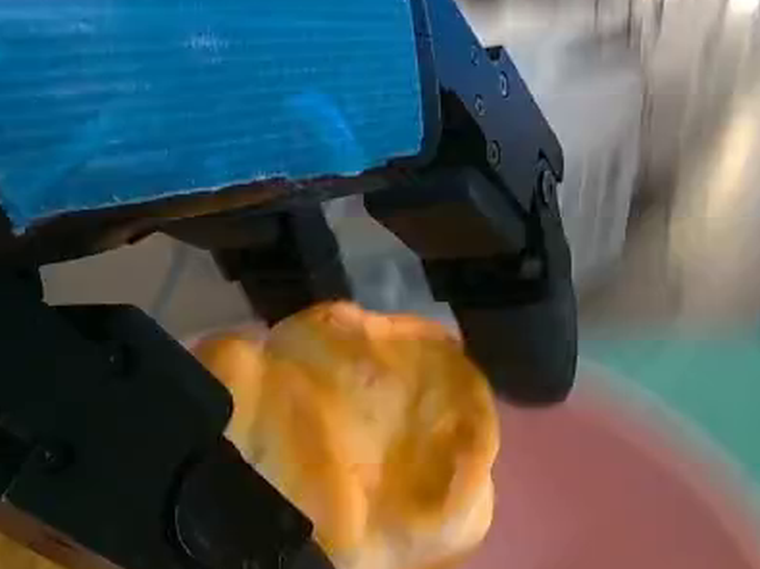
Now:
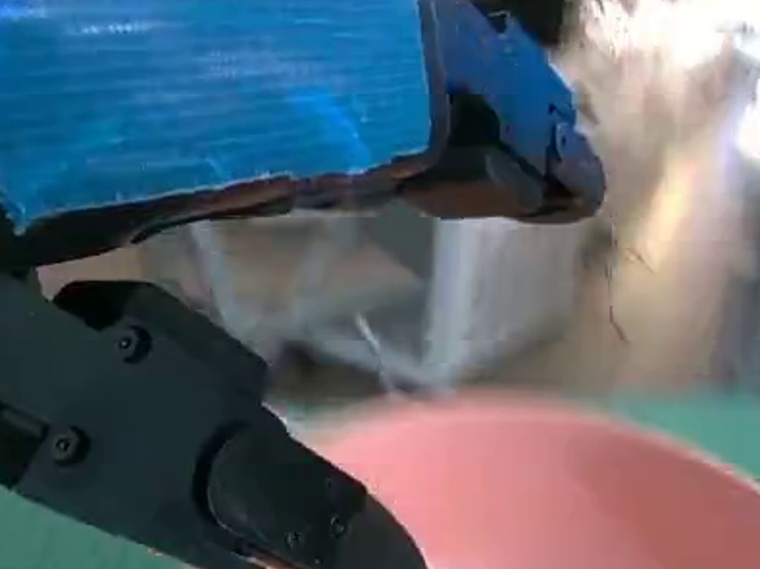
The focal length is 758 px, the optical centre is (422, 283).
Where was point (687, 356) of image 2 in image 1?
[747, 303]
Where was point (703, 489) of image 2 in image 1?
[611, 442]
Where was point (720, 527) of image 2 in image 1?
[630, 491]
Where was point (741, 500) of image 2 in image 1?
[654, 456]
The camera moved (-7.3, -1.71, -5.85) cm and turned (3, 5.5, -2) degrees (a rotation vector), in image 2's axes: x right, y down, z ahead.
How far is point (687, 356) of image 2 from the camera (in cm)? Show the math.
Match in image 1: (747, 303)
Lens distortion: small
Without the rotation = (747, 303) rotated by (-3, -5.5, 2) degrees = (663, 351)
Parallax in x = 663 - 687 = -24 px
Pixels from centre = 663 - 422 = 241 px
Depth = (focal length · move right - pixels from centre · move ahead) / parallax = (758 · (-7.3) - 241 · (-5.85)) / (-24) = (-5533.4 - (-1409.85)) / (-24) = -4123.55 / (-24) = 171.8 cm
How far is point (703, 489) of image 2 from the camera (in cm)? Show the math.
Match in image 1: (611, 442)
Lens distortion: small
Without the rotation = (611, 442) rotated by (-3, -5.5, 2) degrees = (531, 486)
Parallax in x = 531 - 703 = -172 px
Pixels from centre = 531 - 422 = 109 px
Depth = (focal length · move right - pixels from centre · move ahead) / parallax = (758 · (-7.3) - 109 · (-5.85)) / (-172) = (-5533.4 - (-637.65)) / (-172) = -4895.75 / (-172) = 28.5 cm
